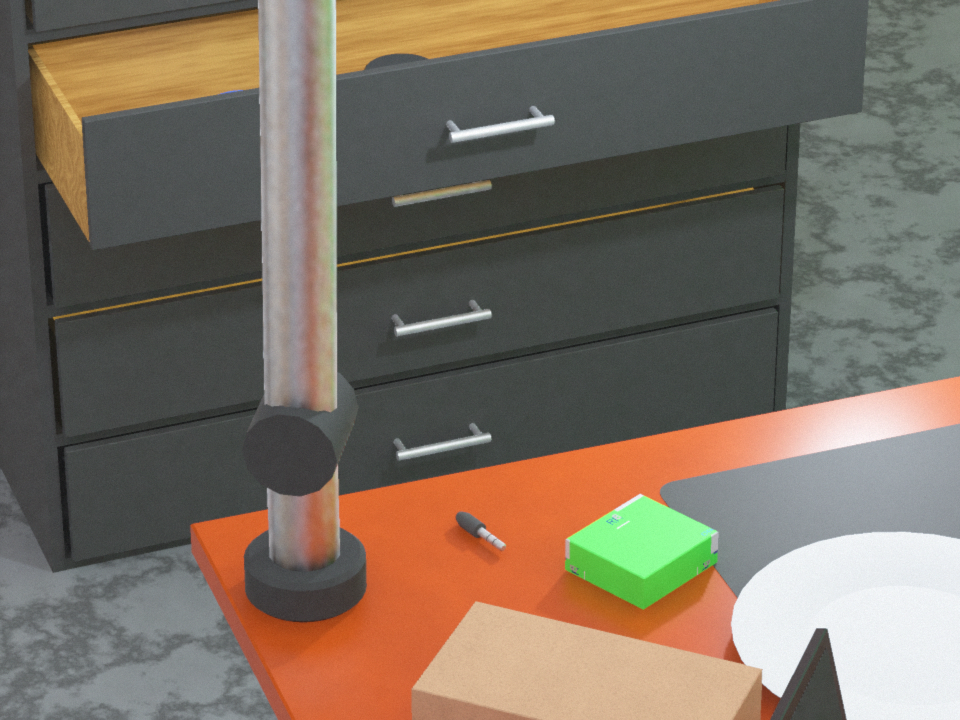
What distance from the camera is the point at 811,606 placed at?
8.568 feet

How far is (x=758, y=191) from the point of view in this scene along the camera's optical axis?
4.065 metres

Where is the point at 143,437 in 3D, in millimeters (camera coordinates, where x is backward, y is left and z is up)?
(-3915, 375, -86)

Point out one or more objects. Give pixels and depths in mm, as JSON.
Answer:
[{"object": "box", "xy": [641, 551], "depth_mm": 2634}]

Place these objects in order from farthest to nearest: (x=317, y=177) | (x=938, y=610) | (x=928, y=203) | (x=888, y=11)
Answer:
(x=888, y=11), (x=928, y=203), (x=938, y=610), (x=317, y=177)

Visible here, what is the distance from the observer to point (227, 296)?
3865 millimetres

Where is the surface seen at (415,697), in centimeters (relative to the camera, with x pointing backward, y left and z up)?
(-244.3, 4.5, -23.5)

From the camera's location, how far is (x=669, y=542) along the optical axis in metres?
2.644

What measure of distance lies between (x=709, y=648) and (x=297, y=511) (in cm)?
31.8

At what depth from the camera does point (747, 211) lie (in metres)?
4.067

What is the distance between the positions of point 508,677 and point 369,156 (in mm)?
1263

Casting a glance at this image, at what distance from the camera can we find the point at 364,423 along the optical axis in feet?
13.171

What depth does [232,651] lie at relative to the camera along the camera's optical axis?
3.840 metres

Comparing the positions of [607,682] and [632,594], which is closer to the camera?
[607,682]

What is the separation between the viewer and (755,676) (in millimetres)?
2452

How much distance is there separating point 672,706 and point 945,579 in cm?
31.6

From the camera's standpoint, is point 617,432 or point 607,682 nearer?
point 607,682

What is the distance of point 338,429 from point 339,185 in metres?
1.117
